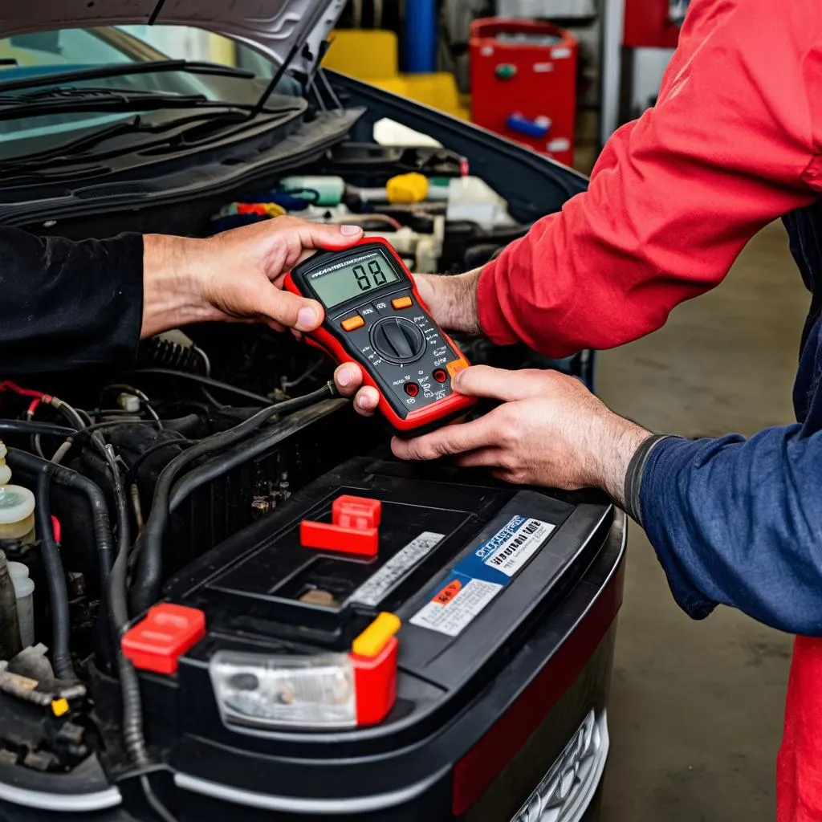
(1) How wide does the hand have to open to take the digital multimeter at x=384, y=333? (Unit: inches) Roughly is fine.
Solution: around 4 in
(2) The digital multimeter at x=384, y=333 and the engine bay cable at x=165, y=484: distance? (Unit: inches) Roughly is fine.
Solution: around 12 in
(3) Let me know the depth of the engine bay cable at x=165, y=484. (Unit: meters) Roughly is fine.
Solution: around 1.42 m
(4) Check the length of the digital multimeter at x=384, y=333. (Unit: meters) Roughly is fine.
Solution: around 0.21 m
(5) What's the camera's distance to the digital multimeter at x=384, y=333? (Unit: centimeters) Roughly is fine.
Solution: around 159 cm
